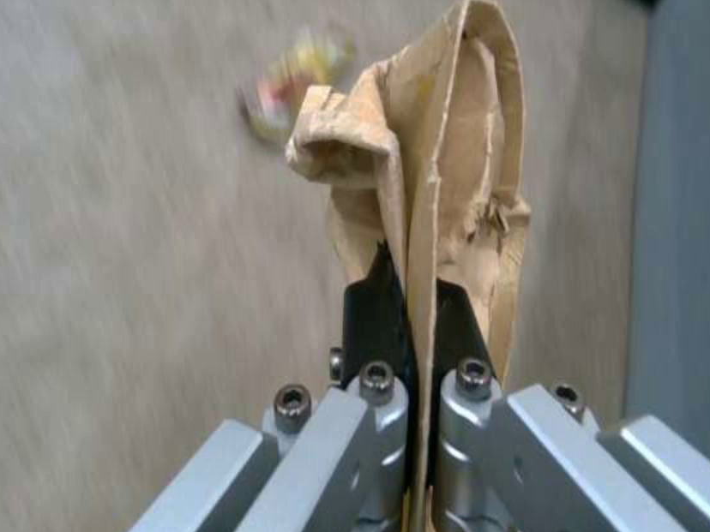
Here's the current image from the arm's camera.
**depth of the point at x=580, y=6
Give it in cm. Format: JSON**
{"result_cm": 94.0}

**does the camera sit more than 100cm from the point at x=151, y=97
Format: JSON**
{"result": false}

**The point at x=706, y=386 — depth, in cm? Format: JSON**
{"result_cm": 35.1}

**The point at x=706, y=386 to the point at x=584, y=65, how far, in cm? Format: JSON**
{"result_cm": 62.9}

